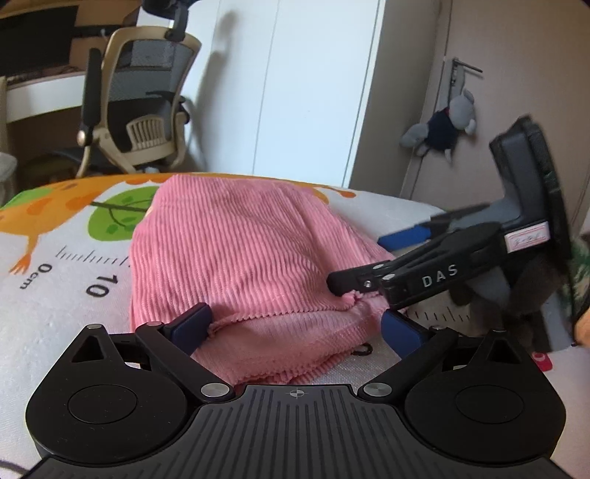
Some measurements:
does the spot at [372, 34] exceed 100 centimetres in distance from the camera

No.

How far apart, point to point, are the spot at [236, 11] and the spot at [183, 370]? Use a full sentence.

The distance from the spot at [236, 11] to the spot at [183, 370] is 122.1 centimetres.

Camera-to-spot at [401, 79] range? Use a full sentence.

The distance from the camera to the spot at [401, 79] comes out to 74.4 centimetres.

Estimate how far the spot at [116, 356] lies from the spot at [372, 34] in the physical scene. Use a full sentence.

The distance of the spot at [372, 34] from the spot at [116, 356] is about 81.2 centimetres.

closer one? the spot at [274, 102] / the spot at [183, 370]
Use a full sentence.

For the spot at [274, 102] versus the spot at [183, 370], closer to the camera is the spot at [183, 370].

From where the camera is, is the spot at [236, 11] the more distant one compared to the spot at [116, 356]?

Yes.

